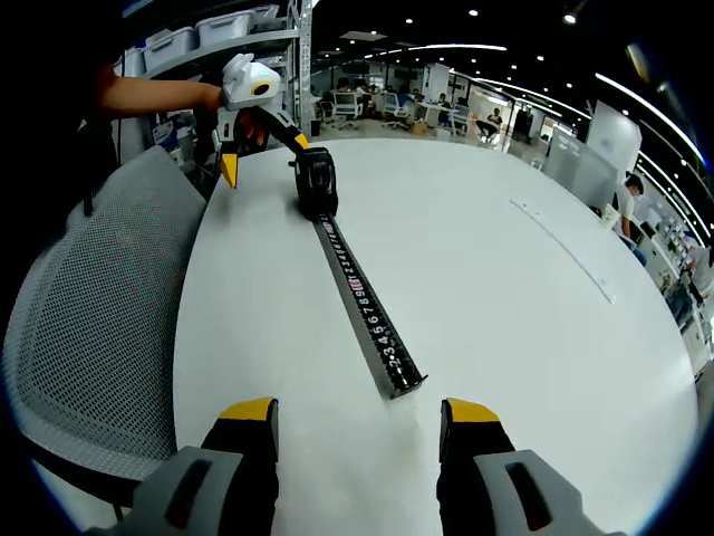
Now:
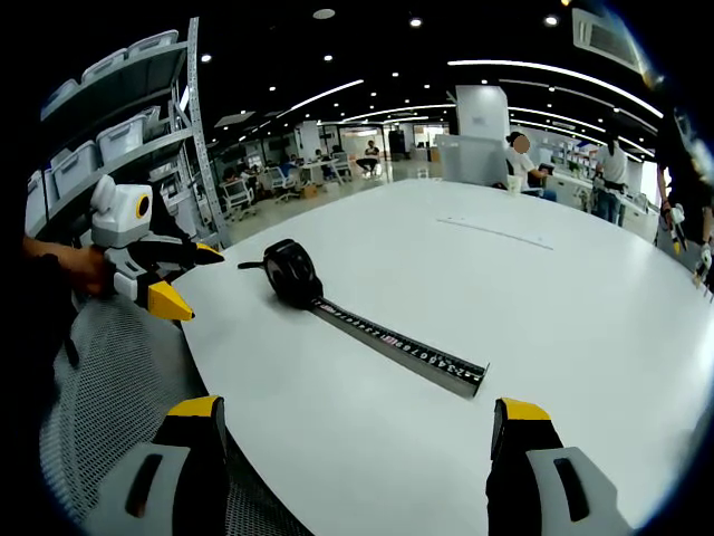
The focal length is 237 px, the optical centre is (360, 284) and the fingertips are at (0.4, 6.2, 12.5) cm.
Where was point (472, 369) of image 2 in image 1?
[408, 369]
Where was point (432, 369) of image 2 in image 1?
[369, 339]
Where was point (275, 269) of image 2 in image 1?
[297, 172]
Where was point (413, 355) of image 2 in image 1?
[362, 313]
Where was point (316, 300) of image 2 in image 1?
[324, 216]
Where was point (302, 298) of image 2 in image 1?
[312, 209]
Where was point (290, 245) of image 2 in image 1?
[322, 152]
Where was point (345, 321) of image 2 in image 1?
[333, 245]
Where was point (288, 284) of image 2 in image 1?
[303, 188]
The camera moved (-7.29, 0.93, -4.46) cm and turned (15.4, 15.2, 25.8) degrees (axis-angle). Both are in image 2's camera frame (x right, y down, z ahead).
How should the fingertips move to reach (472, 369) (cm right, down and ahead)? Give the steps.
Match in image 1: (408, 369)
Lens distortion: too large to triangulate
Depth ≈ 18.4 cm
Right of the camera ≈ 10.0 cm
Down from the camera ≈ 7.6 cm
From the fingertips = (right, down, depth) - fingertips = (10.0, 7.6, 18.4) - (0.4, 6.2, 12.5) = (9.6, 1.4, 5.9) cm
Is that point where the fingertips would close? no
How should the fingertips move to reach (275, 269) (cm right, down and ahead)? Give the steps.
Match in image 1: (297, 172)
Lens distortion: too large to triangulate
Depth ≈ 31.7 cm
Right of the camera ≈ -11.9 cm
Down from the camera ≈ -2.1 cm
From the fingertips = (right, down, depth) - fingertips = (-11.9, -2.1, 31.7) - (0.4, 6.2, 12.5) = (-12.3, -8.3, 19.2) cm
Is that point where the fingertips would close? no
